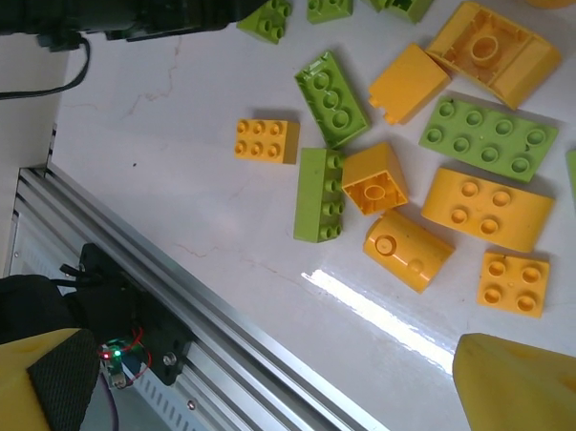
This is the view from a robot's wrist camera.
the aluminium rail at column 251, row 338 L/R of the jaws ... left
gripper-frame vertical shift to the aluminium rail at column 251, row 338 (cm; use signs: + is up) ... -18
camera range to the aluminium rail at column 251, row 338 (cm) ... 34
